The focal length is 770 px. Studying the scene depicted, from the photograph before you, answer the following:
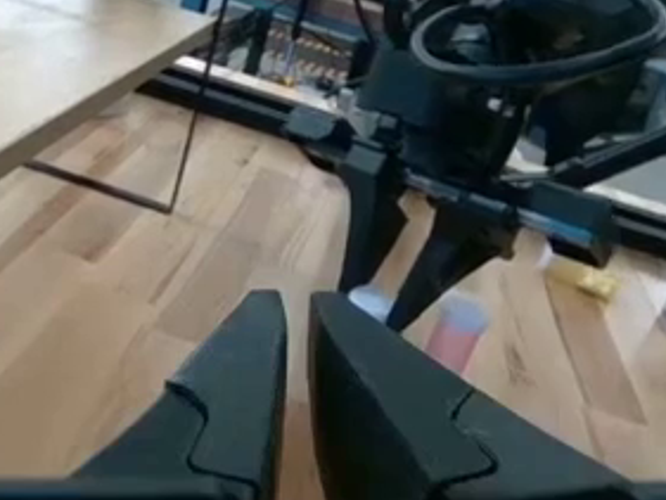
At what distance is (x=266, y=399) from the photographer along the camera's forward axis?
2.89 inches

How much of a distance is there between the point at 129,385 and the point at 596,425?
0.913 ft

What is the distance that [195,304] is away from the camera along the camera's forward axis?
1.511 ft

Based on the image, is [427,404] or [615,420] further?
[615,420]

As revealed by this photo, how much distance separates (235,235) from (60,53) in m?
0.241

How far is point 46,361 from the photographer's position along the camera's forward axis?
0.375m

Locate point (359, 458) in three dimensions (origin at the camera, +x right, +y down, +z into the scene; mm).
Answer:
(2, 21, 82)

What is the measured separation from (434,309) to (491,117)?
0.613ft

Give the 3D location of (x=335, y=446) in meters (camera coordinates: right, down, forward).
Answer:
(0.000, 0.022, 0.090)

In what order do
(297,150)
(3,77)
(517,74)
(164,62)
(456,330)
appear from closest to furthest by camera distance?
(3,77), (517,74), (164,62), (456,330), (297,150)

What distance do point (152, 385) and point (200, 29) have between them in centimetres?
21.3

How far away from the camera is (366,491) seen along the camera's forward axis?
0.081 metres

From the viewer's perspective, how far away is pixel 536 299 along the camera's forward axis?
612mm

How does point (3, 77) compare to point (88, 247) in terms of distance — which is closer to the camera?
point (3, 77)

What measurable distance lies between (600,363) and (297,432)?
0.258 metres

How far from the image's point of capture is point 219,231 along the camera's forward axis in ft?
1.817

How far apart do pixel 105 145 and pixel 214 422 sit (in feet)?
1.949

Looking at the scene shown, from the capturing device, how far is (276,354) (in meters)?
0.084

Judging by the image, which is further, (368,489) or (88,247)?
(88,247)

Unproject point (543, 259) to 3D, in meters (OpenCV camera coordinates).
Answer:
(0.174, 0.007, 0.672)

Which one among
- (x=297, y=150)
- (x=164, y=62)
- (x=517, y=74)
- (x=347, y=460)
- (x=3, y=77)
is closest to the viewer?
(x=347, y=460)

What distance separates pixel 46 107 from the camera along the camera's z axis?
27.5 cm

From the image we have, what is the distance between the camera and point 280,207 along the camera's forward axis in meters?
0.623
